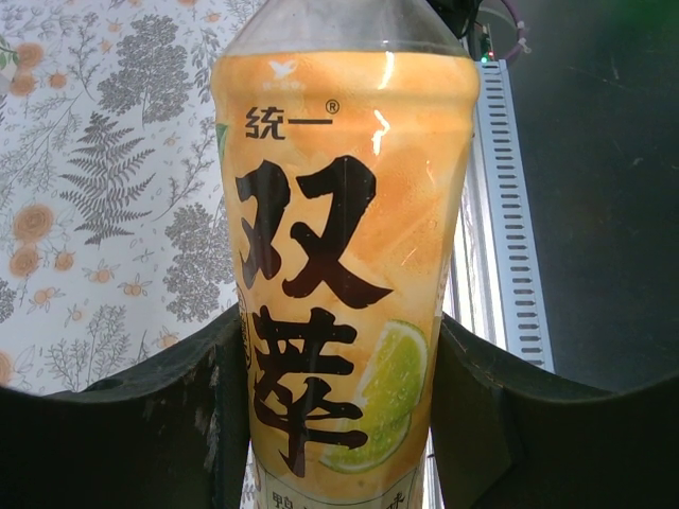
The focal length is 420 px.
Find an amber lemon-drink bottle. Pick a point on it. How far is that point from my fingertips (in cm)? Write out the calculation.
Where the fingertips would meet: pixel (339, 307), depth ≈ 14.9 cm
Amber lemon-drink bottle: pixel (345, 98), depth ≈ 7.0 cm
Forward = object depth − fingertip depth = 7.0 − 14.9 = -7.9 cm
Right of the fingertips ≈ 0.0 cm
Down from the fingertips ≈ -4.5 cm
Total distance = √(forward² + right² + down²) = √((-7.9)² + 0.0² + (-4.5)²) = 9.1 cm
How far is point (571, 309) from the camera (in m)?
0.390
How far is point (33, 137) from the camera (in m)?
0.449
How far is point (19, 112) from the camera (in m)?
0.458
